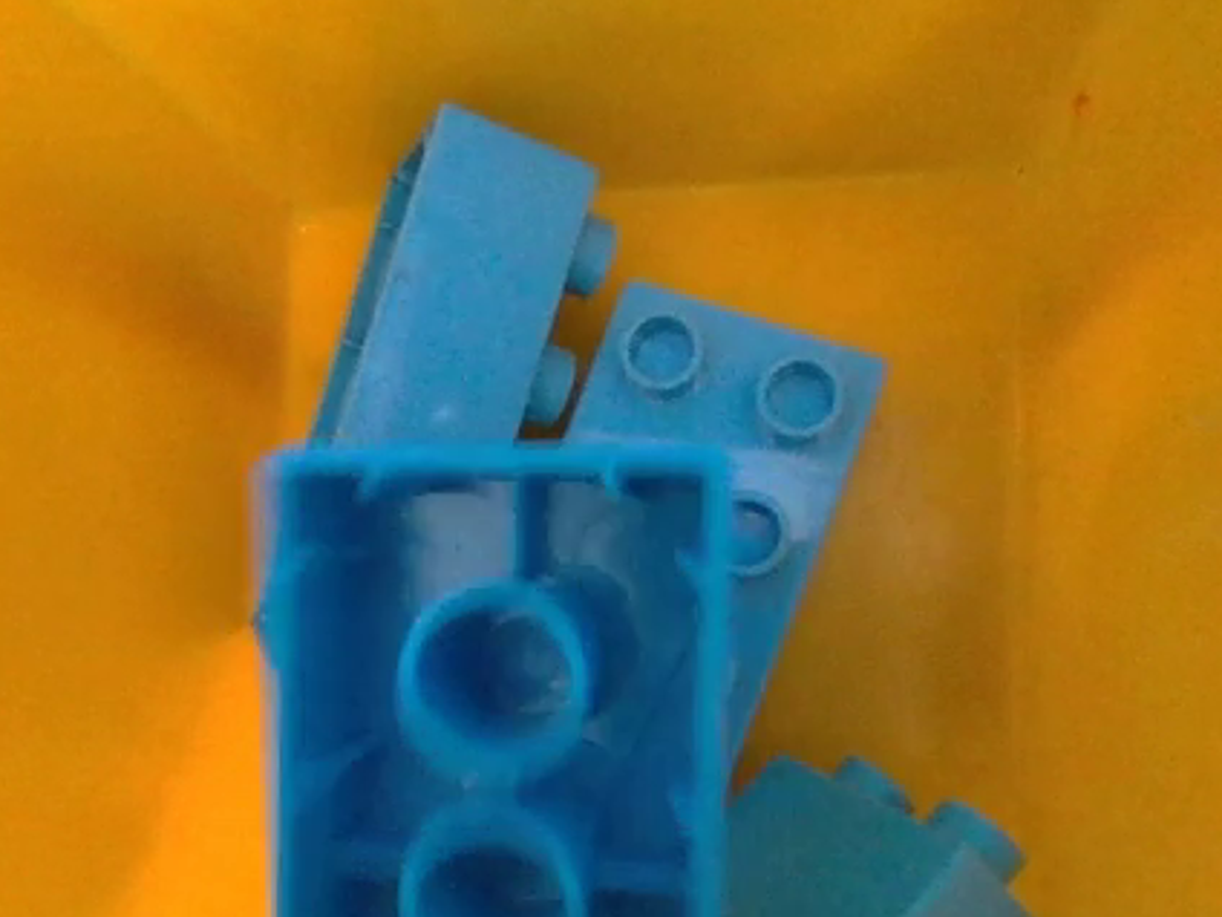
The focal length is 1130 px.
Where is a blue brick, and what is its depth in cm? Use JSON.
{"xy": [500, 618], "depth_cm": 8.6}
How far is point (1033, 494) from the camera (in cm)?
13.2
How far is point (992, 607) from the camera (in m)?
0.138
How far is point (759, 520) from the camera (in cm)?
12.5
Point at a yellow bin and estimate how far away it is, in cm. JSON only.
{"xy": [1062, 145], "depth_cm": 12.3}
